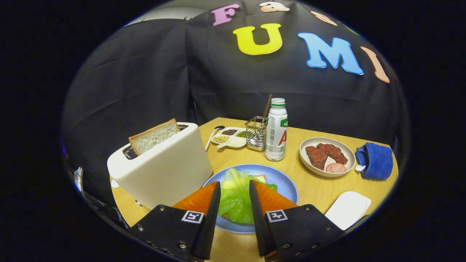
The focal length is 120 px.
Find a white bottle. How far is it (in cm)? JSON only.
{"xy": [276, 131], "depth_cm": 30.5}
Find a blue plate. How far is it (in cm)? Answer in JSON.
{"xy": [285, 183], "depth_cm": 22.4}
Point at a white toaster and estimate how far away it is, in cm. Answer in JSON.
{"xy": [160, 173], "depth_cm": 15.3}
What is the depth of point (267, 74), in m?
0.542
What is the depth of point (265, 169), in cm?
27.3
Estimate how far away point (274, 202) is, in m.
0.085
